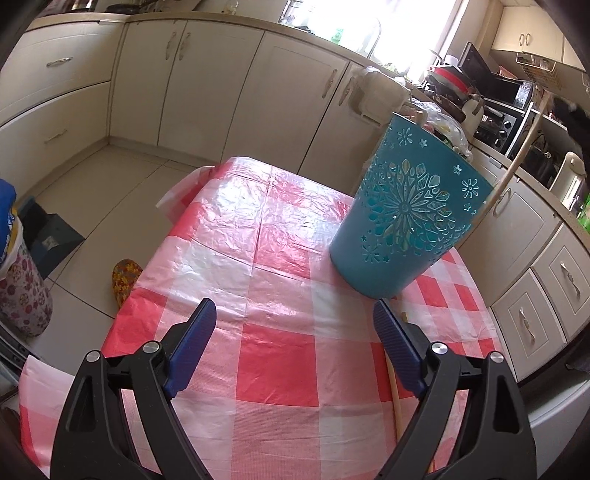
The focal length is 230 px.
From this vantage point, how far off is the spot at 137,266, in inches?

Somewhere near 19.7 in.

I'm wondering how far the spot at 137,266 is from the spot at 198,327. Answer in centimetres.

Around 55.3 cm, point to point.

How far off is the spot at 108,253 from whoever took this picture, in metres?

Roughly 0.538 m.

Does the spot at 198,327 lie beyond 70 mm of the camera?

yes

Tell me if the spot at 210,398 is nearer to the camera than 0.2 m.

yes

